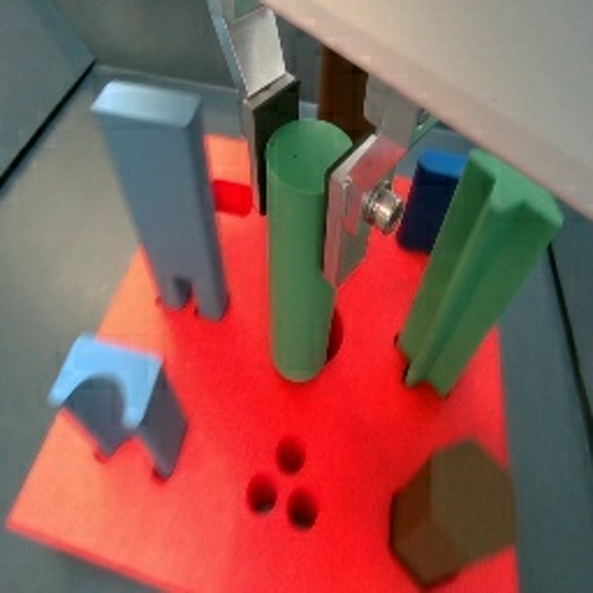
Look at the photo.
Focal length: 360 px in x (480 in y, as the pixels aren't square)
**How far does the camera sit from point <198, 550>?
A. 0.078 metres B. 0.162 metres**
B

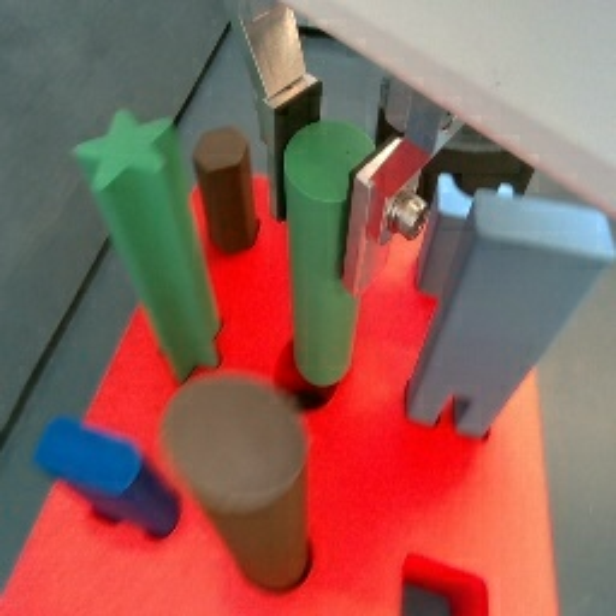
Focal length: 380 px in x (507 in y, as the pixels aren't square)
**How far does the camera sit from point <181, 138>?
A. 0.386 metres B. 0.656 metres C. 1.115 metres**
A

